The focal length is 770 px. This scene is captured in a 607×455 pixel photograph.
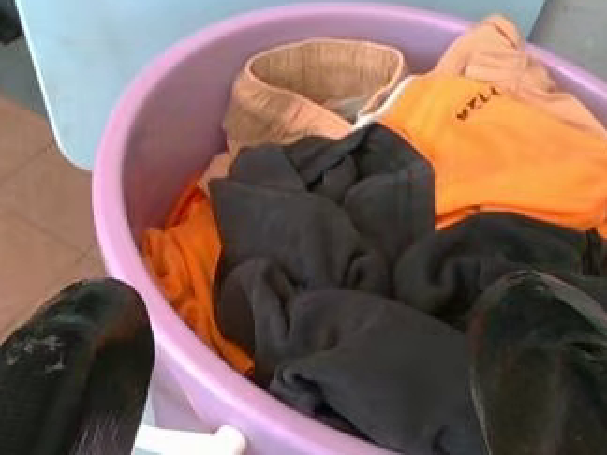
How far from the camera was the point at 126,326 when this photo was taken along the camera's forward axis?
90 mm

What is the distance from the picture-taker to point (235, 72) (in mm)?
457

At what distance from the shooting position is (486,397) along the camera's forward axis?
0.323 feet

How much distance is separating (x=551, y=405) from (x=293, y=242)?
10.14 inches

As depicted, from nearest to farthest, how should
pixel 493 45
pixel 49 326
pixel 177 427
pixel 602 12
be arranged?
pixel 49 326
pixel 177 427
pixel 493 45
pixel 602 12

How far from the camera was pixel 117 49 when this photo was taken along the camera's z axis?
0.48 m

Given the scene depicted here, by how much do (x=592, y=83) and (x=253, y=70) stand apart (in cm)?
20.6

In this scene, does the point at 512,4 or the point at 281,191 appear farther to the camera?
the point at 512,4

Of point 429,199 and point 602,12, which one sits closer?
point 429,199

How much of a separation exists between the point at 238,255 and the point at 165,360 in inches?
3.10

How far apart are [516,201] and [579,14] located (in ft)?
2.30

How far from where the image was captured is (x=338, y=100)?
484mm

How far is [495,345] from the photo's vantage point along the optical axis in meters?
0.10

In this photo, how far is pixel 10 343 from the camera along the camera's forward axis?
75 mm

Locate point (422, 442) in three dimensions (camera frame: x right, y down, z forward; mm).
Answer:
(42, 76, 266)

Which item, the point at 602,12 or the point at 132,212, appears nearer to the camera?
the point at 132,212

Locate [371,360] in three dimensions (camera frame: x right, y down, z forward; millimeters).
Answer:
(25, 48, 273)

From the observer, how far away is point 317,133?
453 millimetres

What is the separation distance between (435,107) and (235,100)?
117 mm

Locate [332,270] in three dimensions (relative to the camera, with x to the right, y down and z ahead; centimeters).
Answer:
(1.2, 1.8, 32.3)

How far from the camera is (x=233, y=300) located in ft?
1.14

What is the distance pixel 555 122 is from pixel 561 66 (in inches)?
3.68

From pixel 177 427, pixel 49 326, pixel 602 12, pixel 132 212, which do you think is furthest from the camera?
pixel 602 12
